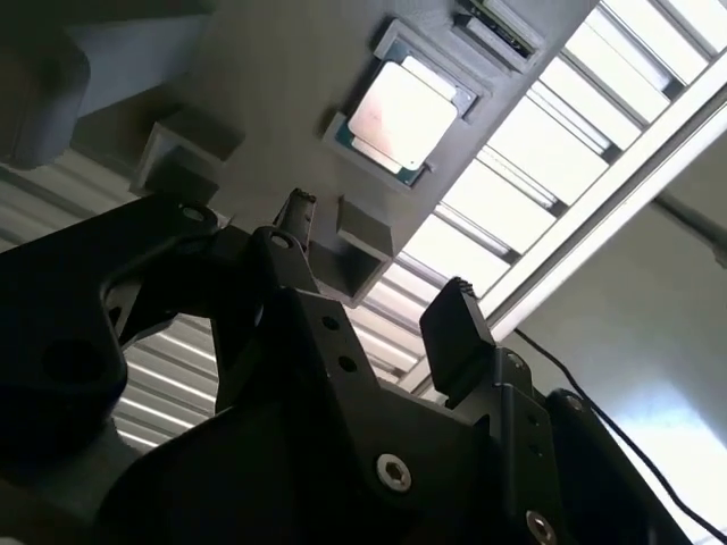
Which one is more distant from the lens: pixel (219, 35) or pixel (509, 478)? pixel (219, 35)
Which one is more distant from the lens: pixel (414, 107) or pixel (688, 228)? pixel (688, 228)
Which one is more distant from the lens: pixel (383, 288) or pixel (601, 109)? pixel (383, 288)
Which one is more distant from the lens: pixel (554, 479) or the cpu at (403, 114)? cpu at (403, 114)
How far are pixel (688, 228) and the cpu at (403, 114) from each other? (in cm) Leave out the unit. 39.6
